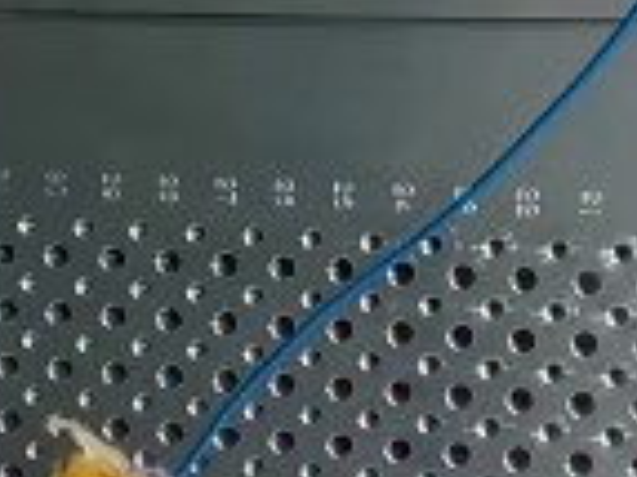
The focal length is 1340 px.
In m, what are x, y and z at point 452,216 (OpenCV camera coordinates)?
(0.042, -0.007, 0.418)

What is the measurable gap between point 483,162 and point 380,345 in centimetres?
6.9

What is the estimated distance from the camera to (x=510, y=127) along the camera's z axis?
41.8 cm

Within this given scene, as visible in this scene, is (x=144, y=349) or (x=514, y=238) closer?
(x=514, y=238)

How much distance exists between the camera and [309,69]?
16.98 inches

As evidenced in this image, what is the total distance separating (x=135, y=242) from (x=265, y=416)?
73 mm

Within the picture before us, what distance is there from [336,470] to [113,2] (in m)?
0.171

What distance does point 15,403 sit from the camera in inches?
18.65

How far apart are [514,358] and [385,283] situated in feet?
0.159

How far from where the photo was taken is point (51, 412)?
47.1cm

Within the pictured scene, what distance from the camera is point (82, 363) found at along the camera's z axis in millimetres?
465

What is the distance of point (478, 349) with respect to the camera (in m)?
0.431

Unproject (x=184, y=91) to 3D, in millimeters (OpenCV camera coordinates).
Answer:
(-43, -48, 442)

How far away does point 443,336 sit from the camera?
1.420ft

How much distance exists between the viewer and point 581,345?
0.427 m

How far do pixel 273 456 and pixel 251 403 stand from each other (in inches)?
0.78

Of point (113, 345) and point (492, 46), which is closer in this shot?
point (492, 46)

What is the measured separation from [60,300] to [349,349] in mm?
102

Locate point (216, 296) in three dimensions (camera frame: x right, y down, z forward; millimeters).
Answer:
(-34, 19, 450)

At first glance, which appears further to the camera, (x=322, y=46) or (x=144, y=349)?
(x=144, y=349)

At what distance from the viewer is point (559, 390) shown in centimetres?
42.6
